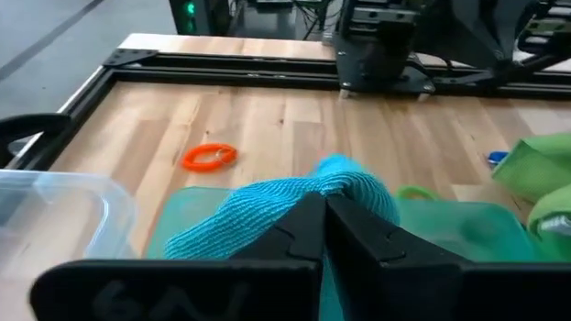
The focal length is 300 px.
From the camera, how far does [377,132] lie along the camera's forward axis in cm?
40.9

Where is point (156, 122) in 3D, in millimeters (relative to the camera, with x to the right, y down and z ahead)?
(-172, -51, 399)

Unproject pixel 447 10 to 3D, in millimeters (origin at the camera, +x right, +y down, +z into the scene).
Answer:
(137, -126, 247)

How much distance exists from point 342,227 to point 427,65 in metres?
0.510

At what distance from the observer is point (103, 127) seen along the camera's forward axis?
0.385 metres

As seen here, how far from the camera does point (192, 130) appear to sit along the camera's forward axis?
39.0cm

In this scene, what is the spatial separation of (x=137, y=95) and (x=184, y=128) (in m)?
0.107

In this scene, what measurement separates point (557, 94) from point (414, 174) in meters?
0.346

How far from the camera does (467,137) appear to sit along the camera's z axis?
414mm

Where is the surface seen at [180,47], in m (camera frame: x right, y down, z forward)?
(-0.179, -0.192, 0.507)

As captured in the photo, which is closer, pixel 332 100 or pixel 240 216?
pixel 240 216

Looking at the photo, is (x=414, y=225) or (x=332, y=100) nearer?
(x=414, y=225)

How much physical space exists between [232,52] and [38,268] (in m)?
0.392

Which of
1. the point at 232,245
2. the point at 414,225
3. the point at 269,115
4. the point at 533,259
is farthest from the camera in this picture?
the point at 269,115

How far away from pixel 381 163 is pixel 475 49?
0.516ft

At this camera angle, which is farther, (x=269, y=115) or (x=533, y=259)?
(x=269, y=115)

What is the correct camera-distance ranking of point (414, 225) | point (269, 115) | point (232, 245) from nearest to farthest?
point (232, 245), point (414, 225), point (269, 115)

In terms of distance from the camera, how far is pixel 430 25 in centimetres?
25.1

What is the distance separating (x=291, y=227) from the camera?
7.8 cm

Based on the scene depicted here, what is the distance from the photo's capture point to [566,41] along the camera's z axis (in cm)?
26.8

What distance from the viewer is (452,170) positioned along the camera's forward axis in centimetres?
36.9

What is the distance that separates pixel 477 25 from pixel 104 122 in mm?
430

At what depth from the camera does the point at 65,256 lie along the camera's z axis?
0.262 metres
